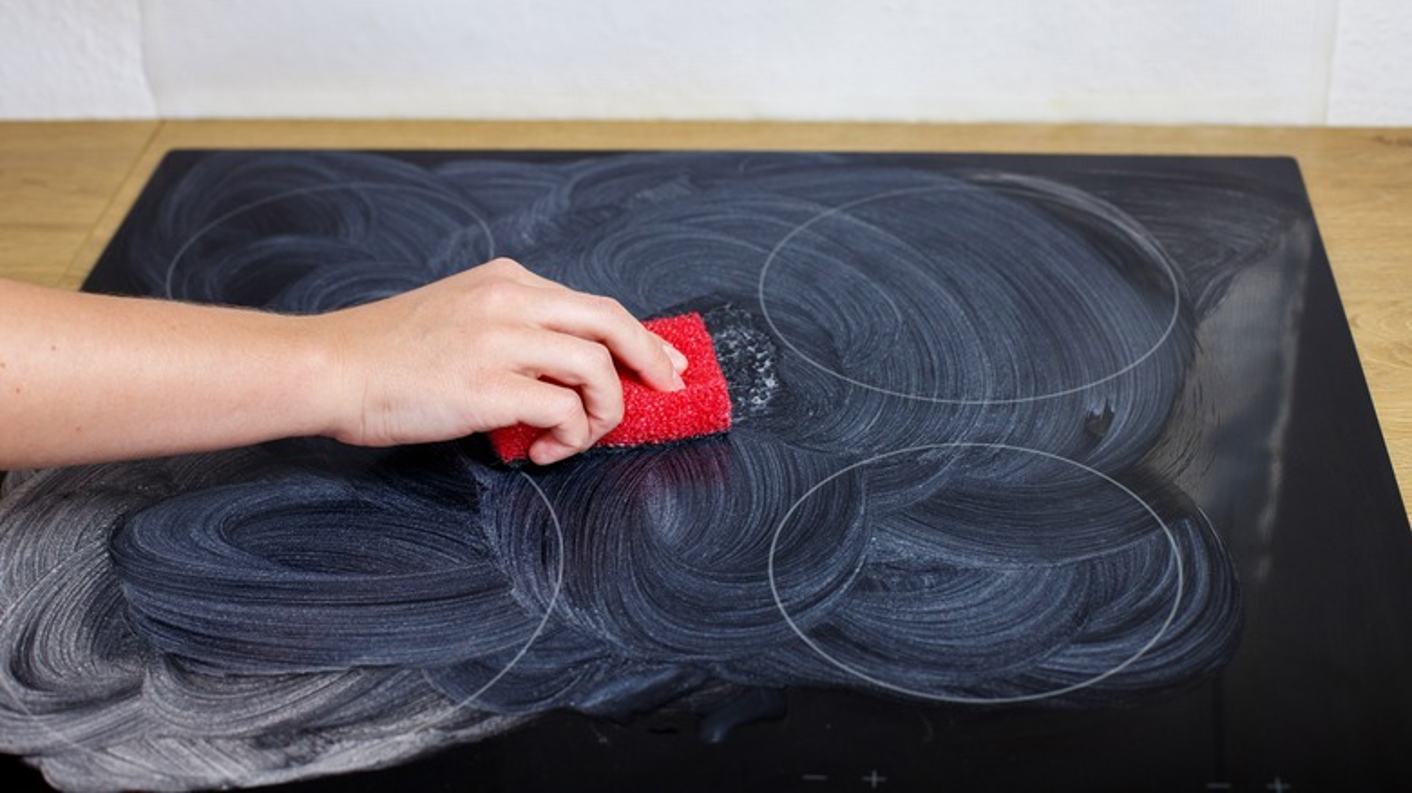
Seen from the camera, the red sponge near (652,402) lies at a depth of 98.0 centimeters.
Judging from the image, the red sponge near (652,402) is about 9.9 centimeters long.
